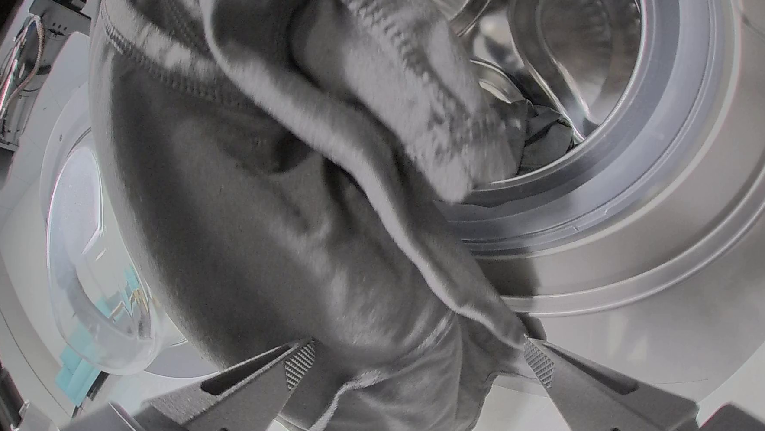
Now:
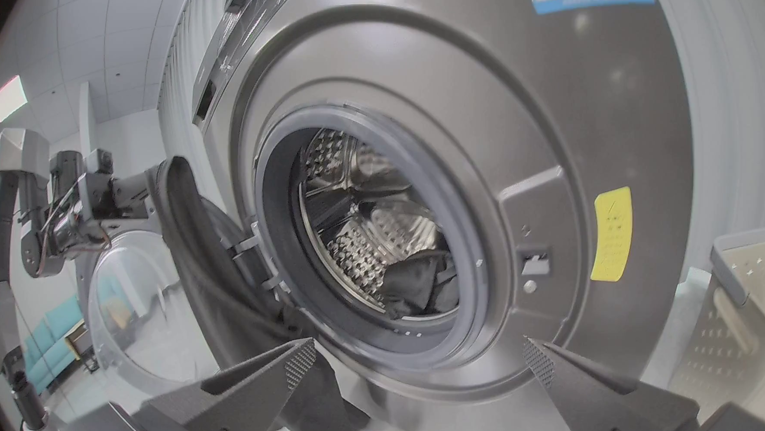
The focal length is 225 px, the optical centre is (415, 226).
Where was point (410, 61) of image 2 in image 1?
out of view
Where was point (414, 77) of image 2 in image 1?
out of view
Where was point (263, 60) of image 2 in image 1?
out of view
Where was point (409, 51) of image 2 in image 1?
out of view
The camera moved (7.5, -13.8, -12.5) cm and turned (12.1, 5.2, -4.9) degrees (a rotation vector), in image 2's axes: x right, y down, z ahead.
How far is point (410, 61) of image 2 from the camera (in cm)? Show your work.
Same point in image 1: out of view, so can't triangulate
Estimated depth ≈ 12.3 cm
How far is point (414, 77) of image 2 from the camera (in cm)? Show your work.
Same point in image 1: out of view, so can't triangulate
Estimated depth ≈ 12.8 cm
